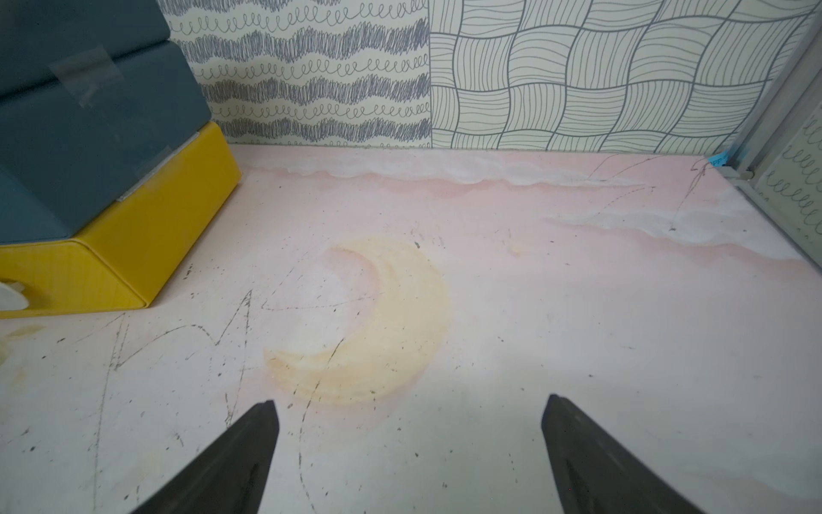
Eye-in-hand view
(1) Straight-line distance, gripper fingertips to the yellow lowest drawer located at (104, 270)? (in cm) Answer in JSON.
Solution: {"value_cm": 25.7}
